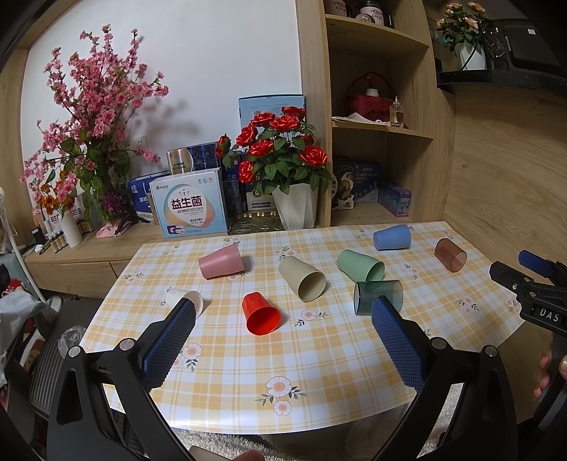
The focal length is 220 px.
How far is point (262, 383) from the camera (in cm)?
28.9
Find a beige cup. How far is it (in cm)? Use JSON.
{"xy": [302, 277], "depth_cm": 42.1}
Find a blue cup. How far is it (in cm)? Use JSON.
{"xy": [396, 237], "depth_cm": 56.9}
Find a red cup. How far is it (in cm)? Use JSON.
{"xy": [262, 317], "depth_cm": 40.1}
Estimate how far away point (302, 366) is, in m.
0.32
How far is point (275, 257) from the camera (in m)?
0.60
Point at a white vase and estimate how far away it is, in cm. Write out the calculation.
Location: (296, 207)
Edge pixels: (277, 209), (317, 204)
Size in the image = √((317 - 277)² + (209 - 204)²) = 40 px
True size ≈ 13.6 cm
Depth = focal length × true size / size in the image = 220 × 13.6 / 40 = 74.8 cm
